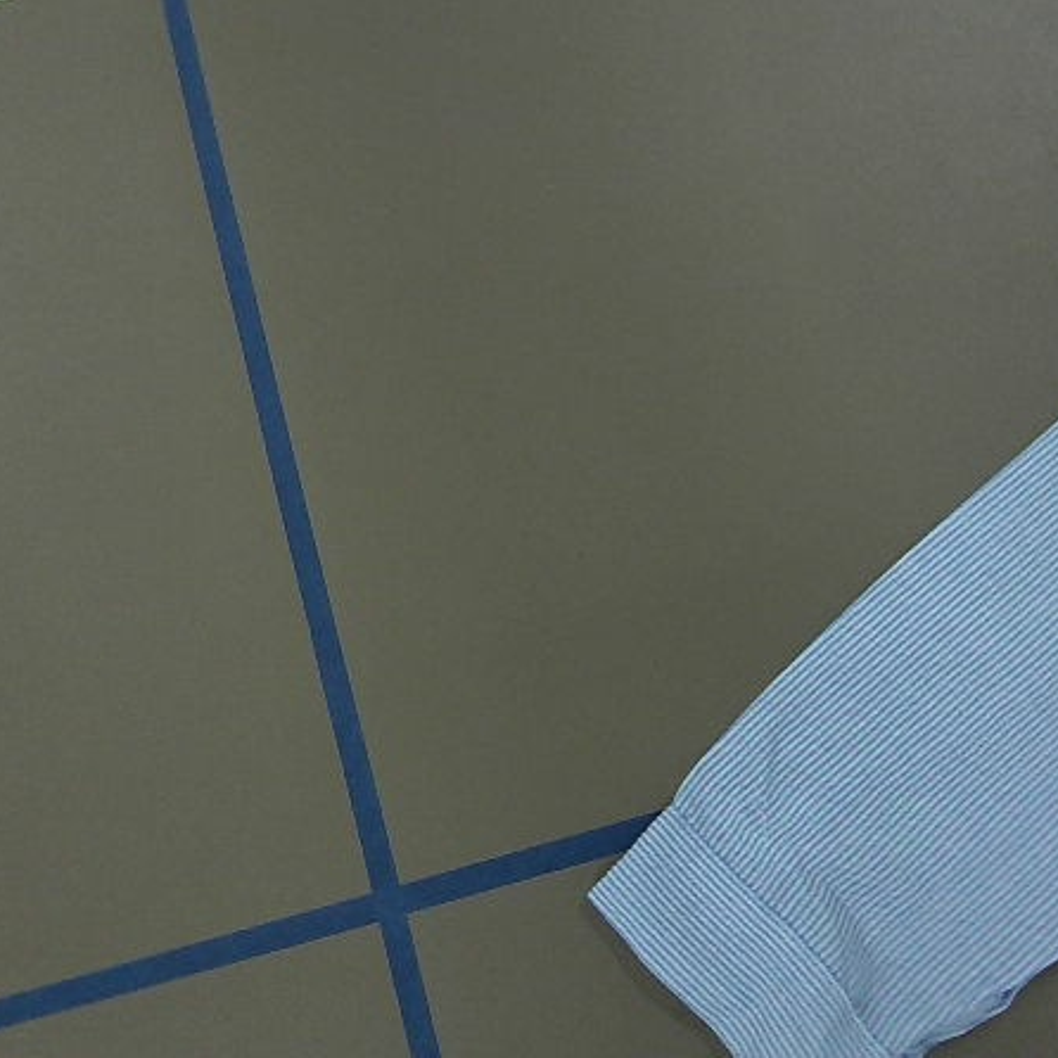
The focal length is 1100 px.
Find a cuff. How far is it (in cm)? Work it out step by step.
Position in the image: (698, 928)
Endpoints: (694, 1012), (786, 925)
Apparent span = sqrt((786 - 694)^2 + (1012 - 925)^2) = 127 px
Real span ≈ 4.3 cm
Distance from the camera = focal length * real span / apparent span = 1100 * 4.3 / 127 = 37.2 cm
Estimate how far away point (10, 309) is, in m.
0.445
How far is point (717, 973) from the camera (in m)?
0.377
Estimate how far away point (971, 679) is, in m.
0.392
